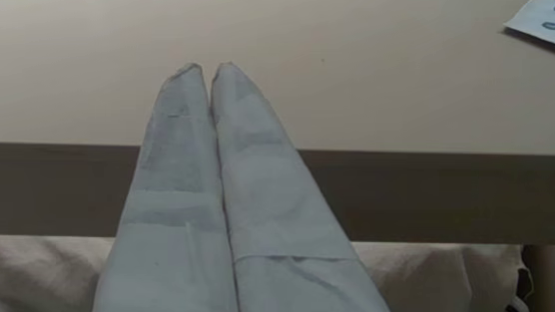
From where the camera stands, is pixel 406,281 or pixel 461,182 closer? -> pixel 461,182
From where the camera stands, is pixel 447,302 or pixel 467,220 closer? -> pixel 467,220
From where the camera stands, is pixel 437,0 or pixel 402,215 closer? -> pixel 402,215
